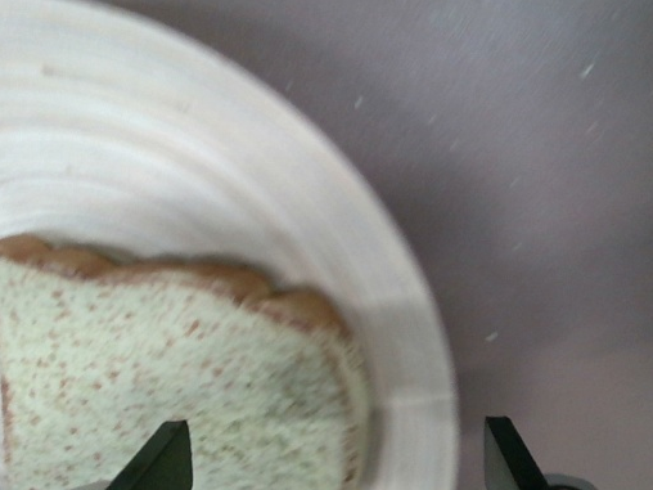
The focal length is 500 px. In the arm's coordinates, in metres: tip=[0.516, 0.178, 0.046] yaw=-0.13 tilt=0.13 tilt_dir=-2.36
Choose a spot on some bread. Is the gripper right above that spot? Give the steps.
Bread: pixel (176, 386)
Going straight down, the gripper lands at: (338, 426)
Offset right in the image ≈ -0.057 m
Offset up in the image ≈ 0.011 m
Image right, in the arm's axes = (cos(yaw), sin(yaw)) = (cos(-0.13), sin(-0.13)) = (0.992, -0.130)
Image up, in the arm's axes = (-sin(yaw), cos(yaw)) = (0.130, 0.992)
Move = offset right × image right + offset up × image up = -0.057 × (0.992, -0.130) + 0.011 × (0.130, 0.992) = (-0.055, 0.018) m
Goal = tip + move = (0.516, 0.178) + (-0.055, 0.018) = (0.461, 0.196) m
Length of the move = √((-0.055)² + 0.018²) = 0.058 m
Lined up (within 0.02 m)? 0.058 ≥ 0.02, so no
